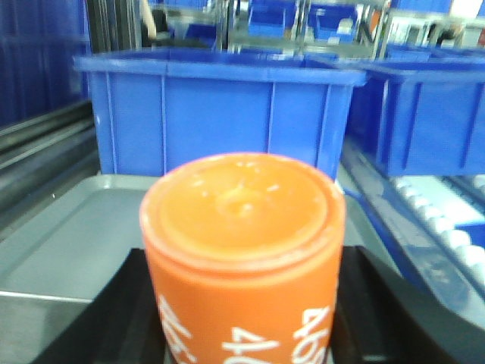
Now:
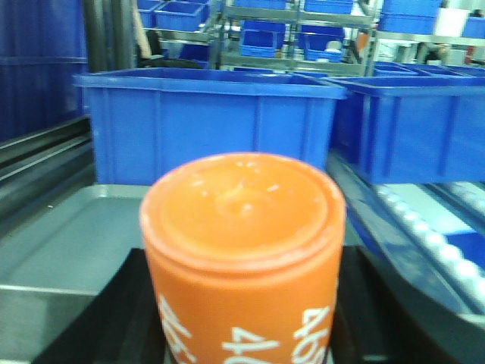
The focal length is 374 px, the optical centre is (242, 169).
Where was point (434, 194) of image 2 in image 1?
[455, 188]
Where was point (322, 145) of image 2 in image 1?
[339, 136]
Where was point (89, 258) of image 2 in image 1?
[92, 256]
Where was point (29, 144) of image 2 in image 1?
[31, 128]
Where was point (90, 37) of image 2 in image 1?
[93, 15]
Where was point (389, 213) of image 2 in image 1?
[408, 209]
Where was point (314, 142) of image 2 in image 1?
[329, 132]
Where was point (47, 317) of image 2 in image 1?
[46, 325]
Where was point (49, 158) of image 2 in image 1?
[51, 144]
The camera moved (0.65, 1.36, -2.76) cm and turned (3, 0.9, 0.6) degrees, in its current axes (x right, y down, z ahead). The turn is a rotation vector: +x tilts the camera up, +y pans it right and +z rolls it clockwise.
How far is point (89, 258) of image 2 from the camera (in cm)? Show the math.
Match in image 1: (92, 256)
Lens distortion: small
Without the rotation = (92, 256) rotated by (-3, -0.9, -0.6) degrees = (84, 279)
Disparity in y = 279 - 258 = 21 px
Pixels from centre = 279 - 169 = 110 px
Depth = (focal length × move down - pixels from centre × move ahead) / disparity = (374 × 1.36 - 110 × (-2.76)) / 21 = (508.64 - (-303.6)) / 21 = 812.24 / 21 = 38.7 cm
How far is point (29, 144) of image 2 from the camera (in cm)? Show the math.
Match in image 1: (31, 128)
Lens distortion: small
Without the rotation = (31, 128) rotated by (-3, -0.9, -0.6) degrees = (24, 150)
Disparity in y = 150 - 144 = 6 px, too small to triangulate
Depth ≈ 71.8 cm
